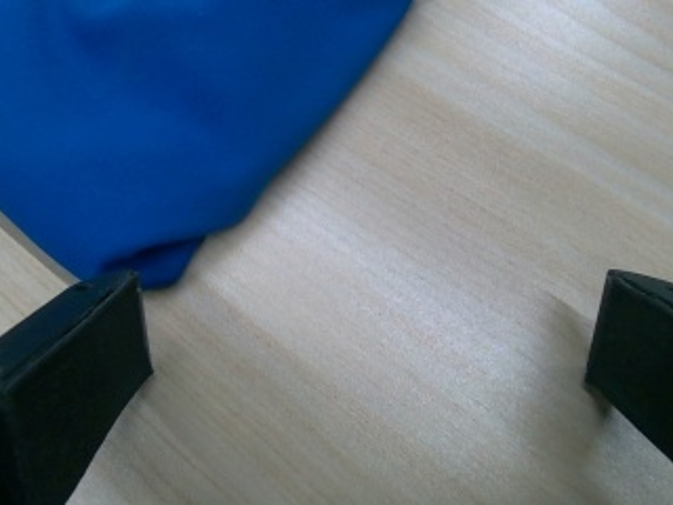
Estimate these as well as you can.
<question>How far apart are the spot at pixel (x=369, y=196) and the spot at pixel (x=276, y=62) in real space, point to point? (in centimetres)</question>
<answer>~3.8 centimetres.</answer>
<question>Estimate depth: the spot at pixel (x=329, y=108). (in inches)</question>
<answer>~4.3 inches.</answer>
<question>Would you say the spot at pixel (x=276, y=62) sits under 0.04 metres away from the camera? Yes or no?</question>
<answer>No.</answer>
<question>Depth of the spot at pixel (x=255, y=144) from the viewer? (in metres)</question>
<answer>~0.100 metres.</answer>
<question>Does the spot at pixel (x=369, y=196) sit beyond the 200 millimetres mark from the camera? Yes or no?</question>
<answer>No.</answer>
